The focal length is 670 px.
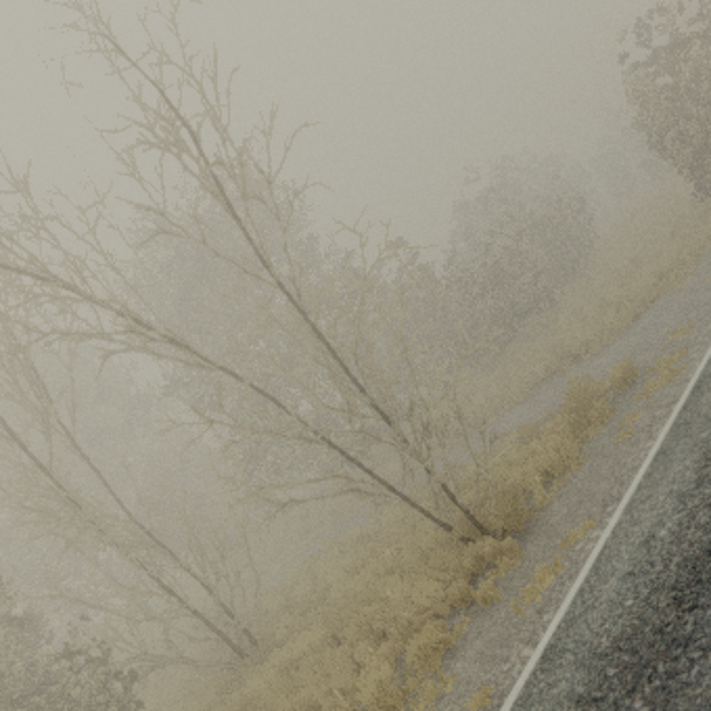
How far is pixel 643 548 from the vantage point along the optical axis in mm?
6579

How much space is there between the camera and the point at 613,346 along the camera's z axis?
16.6 meters

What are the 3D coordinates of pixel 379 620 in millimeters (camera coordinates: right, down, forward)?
(376, 4038, 9743)

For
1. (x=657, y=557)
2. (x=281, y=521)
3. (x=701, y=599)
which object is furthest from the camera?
(x=281, y=521)

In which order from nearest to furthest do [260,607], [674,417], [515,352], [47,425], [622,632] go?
[622,632] → [674,417] → [47,425] → [260,607] → [515,352]

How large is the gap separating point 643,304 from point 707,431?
34.2 feet

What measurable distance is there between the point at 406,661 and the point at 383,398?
371 centimetres

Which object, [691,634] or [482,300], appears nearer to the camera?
[691,634]

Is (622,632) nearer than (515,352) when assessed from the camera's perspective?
Yes

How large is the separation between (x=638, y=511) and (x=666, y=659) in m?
2.82

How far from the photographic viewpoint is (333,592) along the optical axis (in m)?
13.3

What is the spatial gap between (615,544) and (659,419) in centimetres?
340

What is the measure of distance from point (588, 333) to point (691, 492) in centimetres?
1218

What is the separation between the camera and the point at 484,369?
25.7 meters

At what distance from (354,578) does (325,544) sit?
4327 millimetres

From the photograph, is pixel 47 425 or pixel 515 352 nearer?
pixel 47 425

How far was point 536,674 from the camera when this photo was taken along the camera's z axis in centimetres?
610

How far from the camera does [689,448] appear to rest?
25.7 feet

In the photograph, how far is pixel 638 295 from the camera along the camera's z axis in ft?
58.5

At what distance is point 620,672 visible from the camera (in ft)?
16.8

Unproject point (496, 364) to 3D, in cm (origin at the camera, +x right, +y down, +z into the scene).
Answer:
(500, 41, 2302)

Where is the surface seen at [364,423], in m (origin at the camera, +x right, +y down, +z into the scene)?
(0.19, 1.09, 10.31)

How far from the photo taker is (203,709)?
39.8ft
